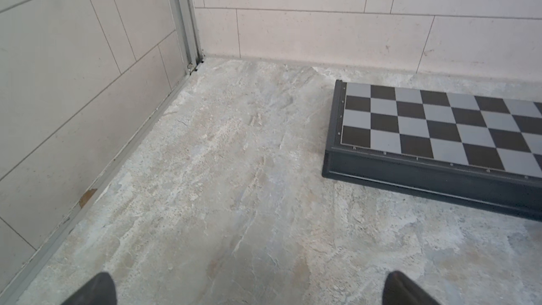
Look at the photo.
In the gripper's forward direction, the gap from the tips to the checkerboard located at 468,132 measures 18 centimeters.
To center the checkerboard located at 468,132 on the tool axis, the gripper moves 21 centimeters to the right and 5 centimeters down.
